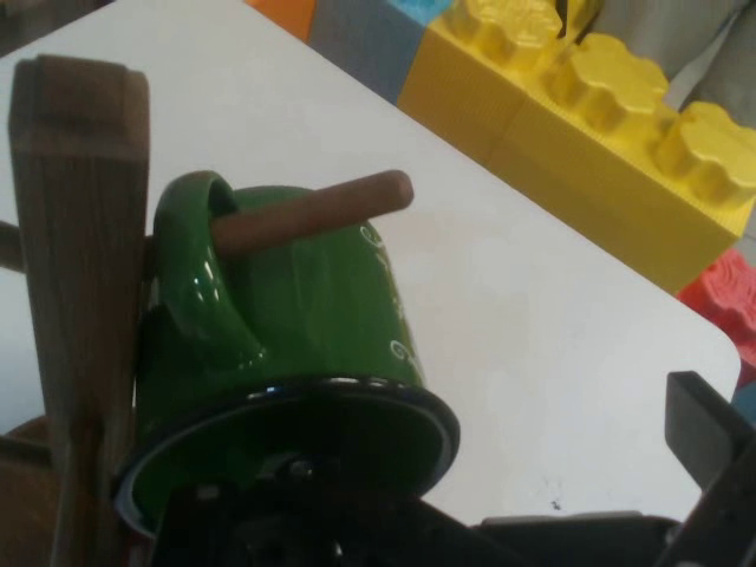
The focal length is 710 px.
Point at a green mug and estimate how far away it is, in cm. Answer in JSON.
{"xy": [279, 363], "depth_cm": 16.4}
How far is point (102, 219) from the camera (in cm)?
13.5
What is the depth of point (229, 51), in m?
0.607
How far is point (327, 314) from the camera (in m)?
0.178
